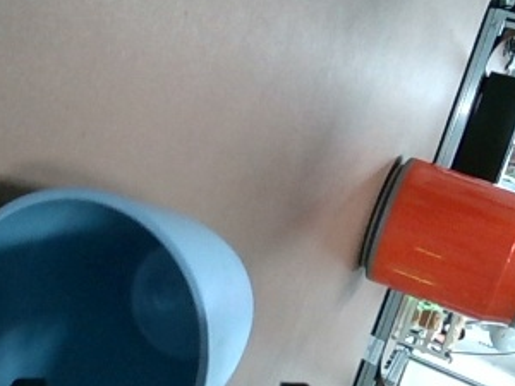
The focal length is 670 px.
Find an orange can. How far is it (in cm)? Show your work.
Pixel: (457, 241)
Edge pixels: (434, 302), (480, 180)
Size in pixels = sqrt((480 - 434)**2 + (302 - 180)**2) = 130 px
True size ~ 17.0 cm
Depth = focal length * true size / size in pixels = 670 * 17.0 / 130 = 87.6 cm
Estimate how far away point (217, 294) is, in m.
0.183
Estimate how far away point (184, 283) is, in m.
0.250
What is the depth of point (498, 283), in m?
0.813
